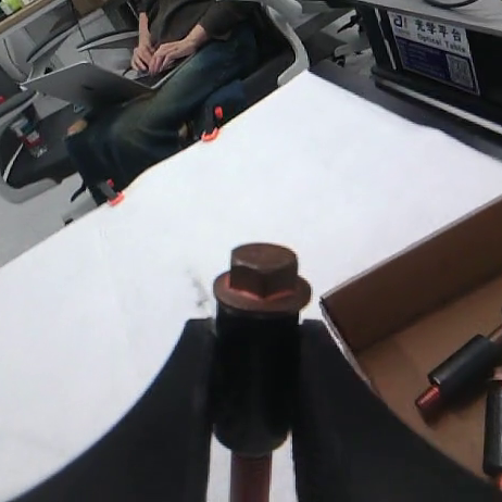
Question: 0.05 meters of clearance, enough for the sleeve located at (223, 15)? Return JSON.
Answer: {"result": false}

